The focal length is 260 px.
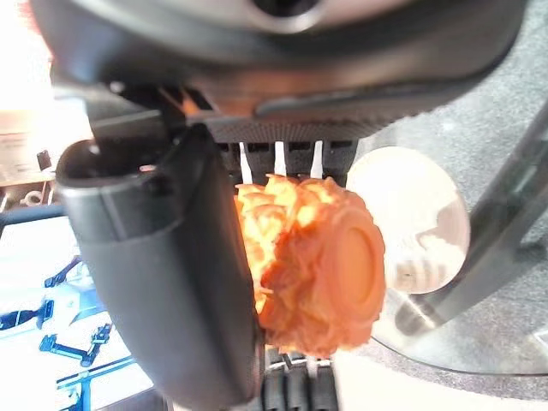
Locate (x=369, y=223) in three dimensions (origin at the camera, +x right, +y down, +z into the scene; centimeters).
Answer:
(4.2, 0.5, 11.0)

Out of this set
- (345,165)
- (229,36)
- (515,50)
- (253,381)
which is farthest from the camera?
(515,50)

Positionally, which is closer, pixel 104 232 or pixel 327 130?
pixel 104 232

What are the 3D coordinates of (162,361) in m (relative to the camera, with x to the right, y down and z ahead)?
(-0.026, 0.035, 0.060)

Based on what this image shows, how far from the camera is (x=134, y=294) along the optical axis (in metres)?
0.052

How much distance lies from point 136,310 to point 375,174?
350 millimetres

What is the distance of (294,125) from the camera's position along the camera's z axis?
70 millimetres

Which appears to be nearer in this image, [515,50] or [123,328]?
[123,328]

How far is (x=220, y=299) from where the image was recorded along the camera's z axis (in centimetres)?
6.1

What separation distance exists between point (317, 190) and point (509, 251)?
0.262 m

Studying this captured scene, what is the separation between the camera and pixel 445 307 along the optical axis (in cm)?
32.8

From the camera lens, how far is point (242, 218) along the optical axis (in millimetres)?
108

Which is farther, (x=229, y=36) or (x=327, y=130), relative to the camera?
(x=327, y=130)

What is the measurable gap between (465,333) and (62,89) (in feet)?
1.379

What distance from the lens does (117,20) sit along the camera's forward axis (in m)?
0.039

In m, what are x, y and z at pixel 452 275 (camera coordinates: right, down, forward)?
(0.198, 0.068, 0.279)

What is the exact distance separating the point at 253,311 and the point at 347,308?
0.040 m

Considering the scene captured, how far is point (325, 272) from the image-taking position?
9.3 centimetres

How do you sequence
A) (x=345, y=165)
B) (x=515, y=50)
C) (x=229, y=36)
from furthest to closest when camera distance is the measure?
(x=515, y=50), (x=345, y=165), (x=229, y=36)

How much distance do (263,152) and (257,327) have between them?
3.12 inches

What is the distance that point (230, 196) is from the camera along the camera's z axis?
0.063 meters

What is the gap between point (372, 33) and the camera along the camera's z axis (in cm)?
4.1

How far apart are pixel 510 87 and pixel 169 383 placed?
316mm
